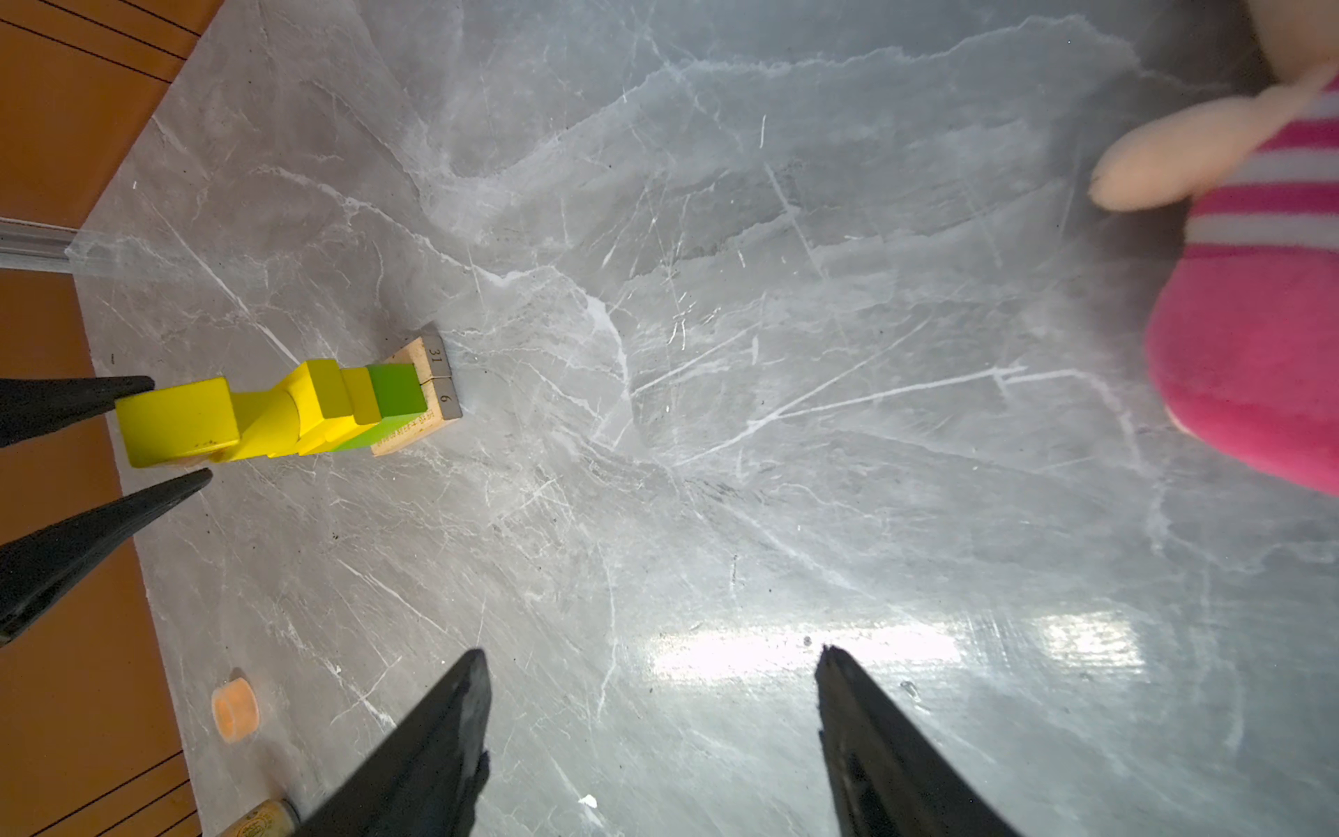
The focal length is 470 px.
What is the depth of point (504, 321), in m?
0.268
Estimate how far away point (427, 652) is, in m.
0.328
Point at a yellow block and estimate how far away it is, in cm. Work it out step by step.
Location: (178, 423)
Endpoints: (170, 388), (185, 457)
Size in pixels = √((185 - 170)² + (457 - 388)²) = 71 px
True size ≈ 2.8 cm
Depth = focal length · true size / size in pixels = 470 · 2.8 / 71 = 18.5 cm
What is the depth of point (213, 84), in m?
0.389
